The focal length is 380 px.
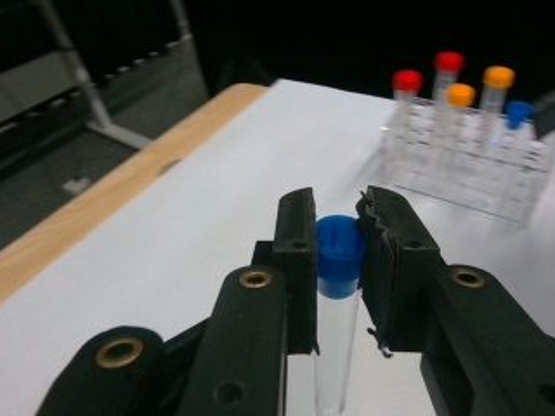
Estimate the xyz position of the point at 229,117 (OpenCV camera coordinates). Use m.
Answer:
(-0.075, -0.146, 0.610)

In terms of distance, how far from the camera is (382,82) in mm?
1127

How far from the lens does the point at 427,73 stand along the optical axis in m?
1.009

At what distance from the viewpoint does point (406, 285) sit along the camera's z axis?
74 millimetres

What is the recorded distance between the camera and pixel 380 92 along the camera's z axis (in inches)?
45.48

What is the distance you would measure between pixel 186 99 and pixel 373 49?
1.156 m

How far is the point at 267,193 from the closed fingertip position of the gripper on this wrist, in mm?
325

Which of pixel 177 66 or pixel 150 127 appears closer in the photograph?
pixel 150 127

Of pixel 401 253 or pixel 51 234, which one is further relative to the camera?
pixel 51 234

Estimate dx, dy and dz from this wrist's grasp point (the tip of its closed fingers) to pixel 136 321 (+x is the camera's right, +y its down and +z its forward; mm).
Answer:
(-140, 91, 223)

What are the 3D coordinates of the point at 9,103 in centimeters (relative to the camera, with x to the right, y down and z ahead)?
(-103.0, -40.5, 151.9)

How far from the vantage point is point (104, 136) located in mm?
1795

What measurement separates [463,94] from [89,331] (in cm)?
38.3

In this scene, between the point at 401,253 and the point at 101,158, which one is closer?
the point at 401,253

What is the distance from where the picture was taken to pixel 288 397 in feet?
0.886

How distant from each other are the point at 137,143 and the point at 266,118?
1255 mm

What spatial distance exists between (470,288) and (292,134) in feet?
1.529

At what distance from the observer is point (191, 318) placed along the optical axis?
0.329 metres

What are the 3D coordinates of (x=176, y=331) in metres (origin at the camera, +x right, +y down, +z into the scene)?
(-0.085, 0.104, 0.322)

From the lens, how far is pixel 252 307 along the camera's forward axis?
0.214 ft

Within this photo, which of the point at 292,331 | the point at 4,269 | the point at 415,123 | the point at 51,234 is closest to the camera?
the point at 292,331

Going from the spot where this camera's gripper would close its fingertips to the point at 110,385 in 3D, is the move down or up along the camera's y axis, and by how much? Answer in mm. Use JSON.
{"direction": "down", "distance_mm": 17}

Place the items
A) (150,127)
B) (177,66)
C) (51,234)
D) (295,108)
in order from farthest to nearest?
(177,66)
(150,127)
(295,108)
(51,234)

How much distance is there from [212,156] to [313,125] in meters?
0.145

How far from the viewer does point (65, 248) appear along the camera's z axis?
0.438 metres

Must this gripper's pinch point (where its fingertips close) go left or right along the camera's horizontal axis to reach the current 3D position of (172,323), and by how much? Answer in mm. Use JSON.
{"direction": "left", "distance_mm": 107}

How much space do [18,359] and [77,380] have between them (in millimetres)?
341
